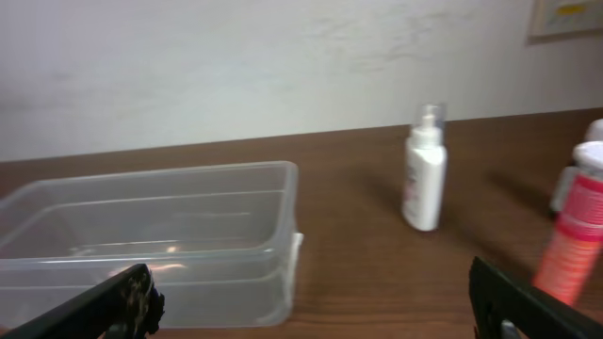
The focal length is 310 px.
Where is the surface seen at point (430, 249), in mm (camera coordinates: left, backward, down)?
(-138, -320, 85)

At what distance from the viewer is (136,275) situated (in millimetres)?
86

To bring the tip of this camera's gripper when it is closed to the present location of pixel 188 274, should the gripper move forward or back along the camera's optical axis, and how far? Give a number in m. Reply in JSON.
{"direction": "forward", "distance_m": 0.145}

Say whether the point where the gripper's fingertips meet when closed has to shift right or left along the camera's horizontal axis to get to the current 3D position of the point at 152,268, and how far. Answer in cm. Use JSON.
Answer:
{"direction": "left", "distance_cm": 11.4}

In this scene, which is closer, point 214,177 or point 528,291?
point 528,291

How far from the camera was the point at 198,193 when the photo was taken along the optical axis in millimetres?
341

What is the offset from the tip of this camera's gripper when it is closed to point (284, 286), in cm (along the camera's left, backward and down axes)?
(1.2, -16.1, 6.4)

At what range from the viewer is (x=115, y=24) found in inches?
21.84

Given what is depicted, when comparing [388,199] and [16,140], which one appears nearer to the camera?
[388,199]

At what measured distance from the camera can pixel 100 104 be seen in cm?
63.2

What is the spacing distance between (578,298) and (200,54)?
617mm

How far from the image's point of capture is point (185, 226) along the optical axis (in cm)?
36.7

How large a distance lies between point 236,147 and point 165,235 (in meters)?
0.274

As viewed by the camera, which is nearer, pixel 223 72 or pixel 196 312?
pixel 196 312

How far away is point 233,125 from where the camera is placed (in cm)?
63.6

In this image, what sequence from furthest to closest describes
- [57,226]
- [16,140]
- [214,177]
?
[16,140], [57,226], [214,177]

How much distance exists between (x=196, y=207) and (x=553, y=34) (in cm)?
63.9

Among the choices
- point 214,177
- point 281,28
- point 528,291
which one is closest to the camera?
point 528,291

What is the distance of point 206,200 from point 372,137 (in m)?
0.343

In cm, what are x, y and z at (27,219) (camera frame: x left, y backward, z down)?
(30.1, -33.6, 5.7)

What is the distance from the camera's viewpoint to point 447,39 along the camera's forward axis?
1.744ft

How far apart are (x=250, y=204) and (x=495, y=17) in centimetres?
51.4

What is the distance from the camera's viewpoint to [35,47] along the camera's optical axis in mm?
584

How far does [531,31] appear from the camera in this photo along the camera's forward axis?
1.696 feet

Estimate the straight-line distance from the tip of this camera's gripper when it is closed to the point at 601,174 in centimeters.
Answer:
21.1

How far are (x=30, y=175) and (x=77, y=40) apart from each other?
0.294 m

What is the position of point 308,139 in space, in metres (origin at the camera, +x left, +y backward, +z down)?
(-0.019, -0.604, -0.056)
